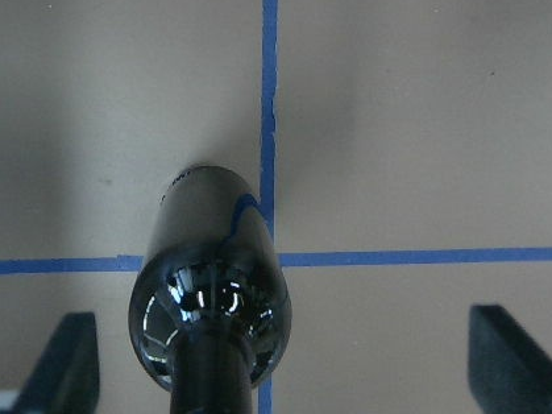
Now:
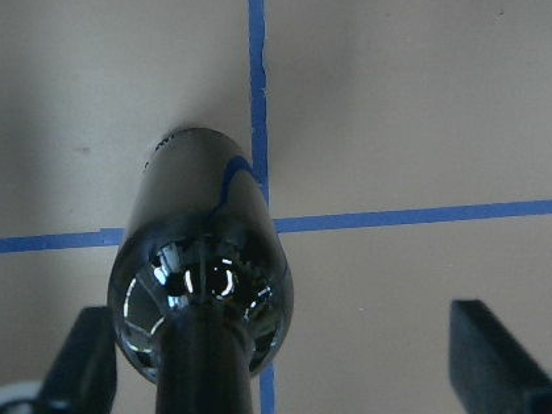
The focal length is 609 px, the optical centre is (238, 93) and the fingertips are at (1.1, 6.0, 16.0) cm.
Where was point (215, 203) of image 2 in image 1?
[226, 234]
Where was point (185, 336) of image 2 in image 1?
[196, 348]
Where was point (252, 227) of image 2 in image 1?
[258, 256]
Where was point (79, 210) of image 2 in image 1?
[100, 236]
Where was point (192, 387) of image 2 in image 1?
[202, 393]
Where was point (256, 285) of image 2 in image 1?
[259, 307]
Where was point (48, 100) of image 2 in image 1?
[77, 135]
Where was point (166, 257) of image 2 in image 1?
[182, 279]
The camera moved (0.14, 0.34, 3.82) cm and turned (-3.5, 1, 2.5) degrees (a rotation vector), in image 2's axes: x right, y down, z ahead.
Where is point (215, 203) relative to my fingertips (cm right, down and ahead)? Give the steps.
Match in image 1: (226, 234)
Lens distortion: small
With the camera's turn undone = (226, 234) rotated by (3.5, -1, -2.5) degrees = (221, 196)
Parallax in y = 196 − 203 = -7 px, too small to triangulate
Estimated depth ≈ 24.9 cm
Right of the camera = (x − centre x) × depth ÷ focal length = (215 − 238) × 24.9 ÷ 609 = -0.9 cm
Down from the camera = (y − centre y) × depth ÷ focal length = (203 − 93) × 24.9 ÷ 609 = 4.5 cm
From the fingertips = (right, down, depth) − fingertips = (-0.9, 4.5, 24.9) − (1.1, 6.0, 16.0) = (-2.0, -1.5, 8.9) cm
Between the fingers? no
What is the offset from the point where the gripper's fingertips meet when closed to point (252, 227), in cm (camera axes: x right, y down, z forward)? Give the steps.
Match in image 1: (258, 256)
Lens distortion: small
With the camera's turn undone = (258, 256) rotated by (3.5, -1, -2.5) degrees = (253, 216)
Parallax in y = 216 − 227 = -11 px
Pixels from centre = 216 − 93 = 123 px
Depth = (focal length × move down − pixels from centre × move ahead) ÷ parallax = (609 × 0.34 − 123 × 3.82) ÷ (-11) = (207.06 − 469.86) ÷ (-11) = -262.8 ÷ (-11) = 23.9 cm
Right of the camera = (x − centre x) × depth ÷ focal length = (252 − 238) × 23.9 ÷ 609 = 0.5 cm
Down from the camera = (y − centre y) × depth ÷ focal length = (227 − 93) × 23.9 ÷ 609 = 5.3 cm
From the fingertips = (right, down, depth) − fingertips = (0.5, 5.3, 23.9) − (1.1, 6.0, 16.0) = (-0.6, -0.7, 7.9) cm
Between the fingers? no
